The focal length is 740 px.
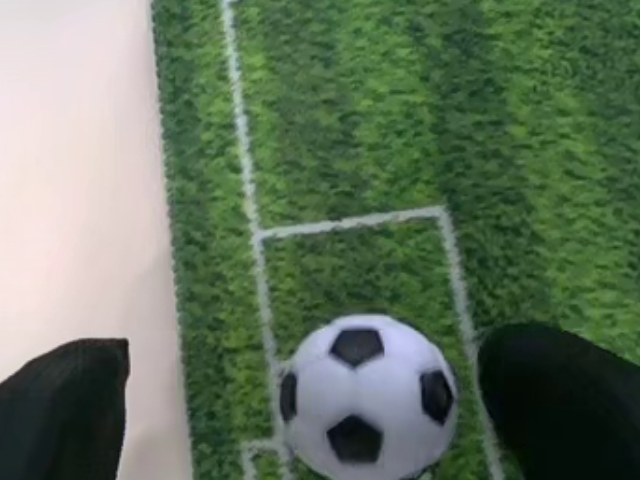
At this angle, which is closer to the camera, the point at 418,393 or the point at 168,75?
the point at 418,393

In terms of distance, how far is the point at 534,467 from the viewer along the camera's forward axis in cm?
9.3

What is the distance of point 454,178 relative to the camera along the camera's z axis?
0.395 ft

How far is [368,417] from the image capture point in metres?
0.093

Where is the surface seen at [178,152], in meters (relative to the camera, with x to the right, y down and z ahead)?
(-0.024, -0.015, 0.124)

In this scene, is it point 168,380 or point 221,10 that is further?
point 221,10

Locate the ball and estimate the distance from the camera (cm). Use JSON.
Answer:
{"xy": [366, 404], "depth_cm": 9.3}

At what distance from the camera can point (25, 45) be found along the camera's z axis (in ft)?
0.444

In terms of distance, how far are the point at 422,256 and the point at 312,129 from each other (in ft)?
0.093

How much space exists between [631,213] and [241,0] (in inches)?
2.97

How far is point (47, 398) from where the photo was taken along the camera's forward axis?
7.7cm

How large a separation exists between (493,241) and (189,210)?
49mm

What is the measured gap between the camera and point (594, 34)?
0.422 ft

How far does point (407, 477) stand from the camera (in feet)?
0.319

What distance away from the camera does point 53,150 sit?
12.7 cm

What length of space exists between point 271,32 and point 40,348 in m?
0.067

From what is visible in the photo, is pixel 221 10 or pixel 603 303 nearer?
pixel 603 303

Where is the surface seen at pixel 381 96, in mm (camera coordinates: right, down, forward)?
(10, -24, 126)
